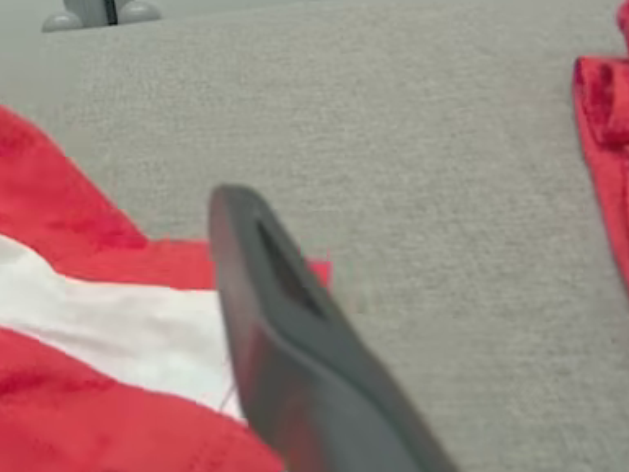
Out of the surface at (358, 284) and the surface at (474, 116), closest to the camera is the surface at (358, 284).
The surface at (438, 302) is at a depth of 246 mm.
The real-world distance between the surface at (237, 221) and the surface at (250, 227) is approximately 2 mm.
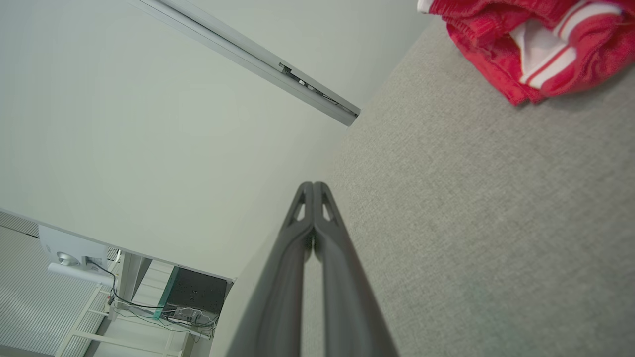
Out of the garment at (535, 39) and the surface at (68, 84), closest to the camera is the garment at (535, 39).
The surface at (425, 91) is at a depth of 260 mm.
The real-world distance between the surface at (68, 84) and the surface at (109, 174) is approximately 309 mm.
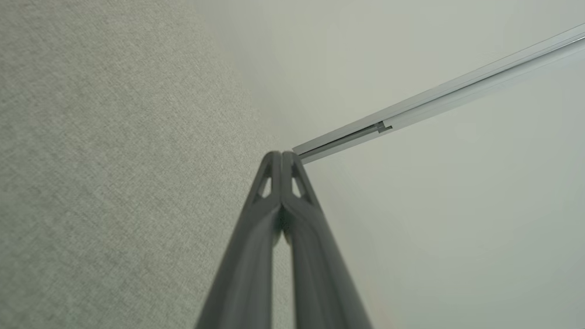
Out of the surface at (532, 232) and the surface at (414, 52), closest to the camera is the surface at (414, 52).
The surface at (543, 189) is at a depth of 749 mm.
The real-world distance between the surface at (532, 232) and the surface at (262, 72) is approximately 884 mm.
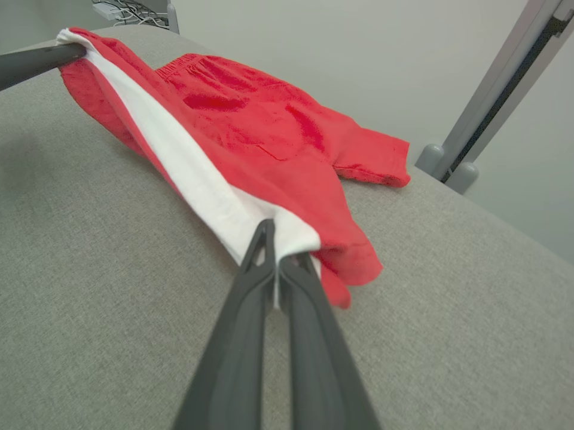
Out of the garment at (258, 126) and the surface at (243, 39), closest to the camera is the garment at (258, 126).
The surface at (11, 37) is at a depth of 1484 mm.
The real-world distance between the surface at (243, 39) and the garment at (258, 126) is approximately 646 mm.
